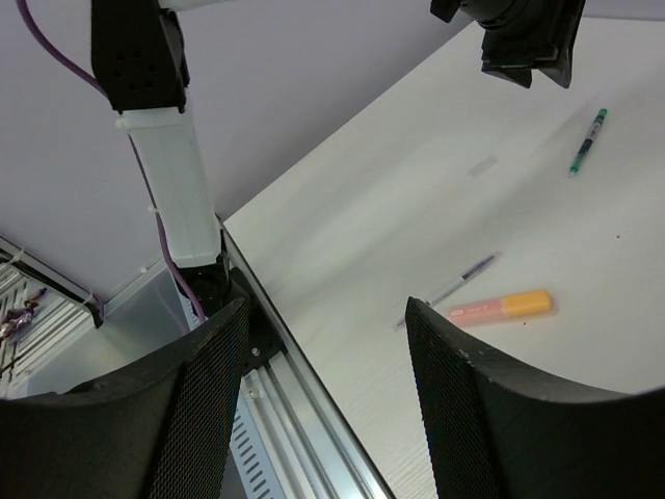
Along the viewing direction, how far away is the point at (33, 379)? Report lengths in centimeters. 75.7 cm
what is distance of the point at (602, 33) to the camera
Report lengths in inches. 24.9 in
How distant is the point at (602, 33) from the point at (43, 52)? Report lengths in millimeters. 847 mm
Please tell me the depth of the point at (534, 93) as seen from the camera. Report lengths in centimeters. 61.7 cm
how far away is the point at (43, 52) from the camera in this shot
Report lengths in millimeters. 583 mm
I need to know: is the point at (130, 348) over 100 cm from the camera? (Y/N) N
